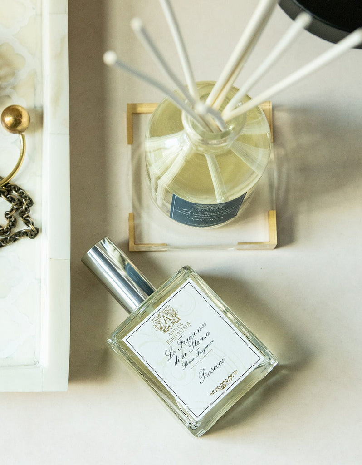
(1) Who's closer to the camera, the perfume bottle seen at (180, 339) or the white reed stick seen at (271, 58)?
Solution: the white reed stick
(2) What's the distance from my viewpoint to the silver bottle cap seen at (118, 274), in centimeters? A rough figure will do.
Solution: approximately 50 centimeters
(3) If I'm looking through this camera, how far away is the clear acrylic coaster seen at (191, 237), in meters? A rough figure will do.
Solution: approximately 0.54 meters
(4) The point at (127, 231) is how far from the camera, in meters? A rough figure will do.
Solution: approximately 0.54 meters
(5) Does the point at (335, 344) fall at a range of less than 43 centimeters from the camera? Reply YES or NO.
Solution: NO
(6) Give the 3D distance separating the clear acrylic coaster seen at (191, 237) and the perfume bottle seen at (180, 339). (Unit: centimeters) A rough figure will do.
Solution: approximately 8 centimeters
